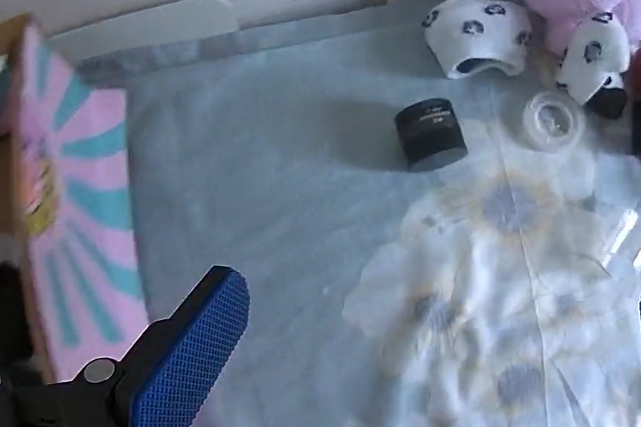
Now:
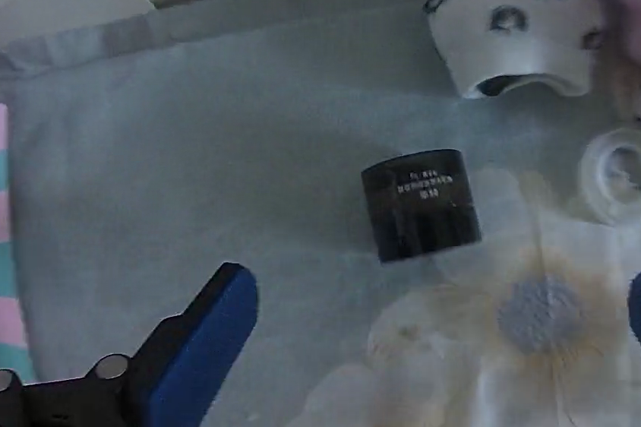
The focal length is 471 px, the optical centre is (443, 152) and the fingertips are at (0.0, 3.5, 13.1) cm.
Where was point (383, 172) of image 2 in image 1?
[407, 114]
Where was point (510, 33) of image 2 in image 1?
[474, 34]
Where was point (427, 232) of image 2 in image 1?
[436, 147]
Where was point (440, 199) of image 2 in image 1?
[445, 123]
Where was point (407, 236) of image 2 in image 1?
[424, 151]
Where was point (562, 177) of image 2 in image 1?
[513, 123]
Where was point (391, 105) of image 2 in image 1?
[404, 84]
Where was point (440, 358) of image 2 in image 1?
[449, 236]
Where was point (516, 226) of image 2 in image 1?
[487, 152]
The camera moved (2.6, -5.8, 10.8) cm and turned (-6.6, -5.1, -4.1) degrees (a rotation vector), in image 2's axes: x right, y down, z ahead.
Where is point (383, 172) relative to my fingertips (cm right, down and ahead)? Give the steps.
Match in image 1: (407, 114)
Lens distortion: small
Corrected for the turn = (407, 114) rotated by (6.6, 5.1, 4.1) degrees = (454, 58)
Disparity in y = 58 - 172 = -114 px
Pixels from centre = 58 - 152 = -94 px
Depth = (focal length · move down - pixels from centre · move ahead) / disparity = (471 · (-5.8) - (-94) · 10.8) / (-114) = (-2731.8 - (-1015.2)) / (-114) = -1716.6 / (-114) = 15.1 cm
Right of the camera = (x - centre x) · depth / focal length = (383 - 443) · 15.1 / 471 = -1.9 cm
Down from the camera = (y - centre y) · depth / focal length = (172 - 152) · 15.1 / 471 = 0.6 cm
Offset = (right, down, depth) - fingertips = (-1.9, 0.6, 15.1) - (0.0, 3.5, 13.1) = (-1.9, -2.9, 2.0) cm
Between the fingers? no
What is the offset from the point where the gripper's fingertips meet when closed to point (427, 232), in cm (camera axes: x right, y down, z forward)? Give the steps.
Match in image 1: (436, 147)
Lens distortion: small
Corrected for the turn = (436, 147) rotated by (6.6, 5.1, 4.1) degrees = (480, 93)
Disparity in y = 93 - 232 = -139 px
Pixels from centre = 93 - 152 = -59 px
Depth = (focal length · move down - pixels from centre · move ahead) / disparity = (471 · (-5.8) - (-59) · 10.8) / (-139) = (-2731.8 - (-637.2)) / (-139) = -2094.6 / (-139) = 15.1 cm
Right of the camera = (x - centre x) · depth / focal length = (427 - 443) · 15.1 / 471 = -0.5 cm
Down from the camera = (y - centre y) · depth / focal length = (232 - 152) · 15.1 / 471 = 2.6 cm
Offset = (right, down, depth) - fingertips = (-0.5, 2.6, 15.1) - (0.0, 3.5, 13.1) = (-0.5, -0.9, 2.0) cm
Between the fingers? no
